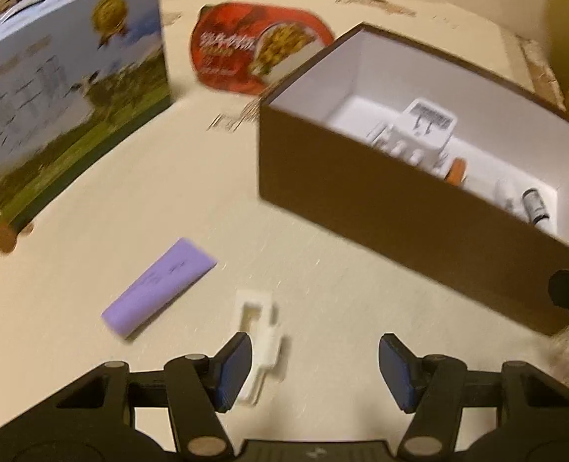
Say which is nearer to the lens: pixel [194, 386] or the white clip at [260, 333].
pixel [194, 386]

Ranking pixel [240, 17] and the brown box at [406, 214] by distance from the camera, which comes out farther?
pixel [240, 17]

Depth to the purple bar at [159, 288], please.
roughly 293 millimeters

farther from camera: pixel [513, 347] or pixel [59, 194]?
pixel [59, 194]

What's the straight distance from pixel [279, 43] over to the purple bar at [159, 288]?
roughly 340 millimeters

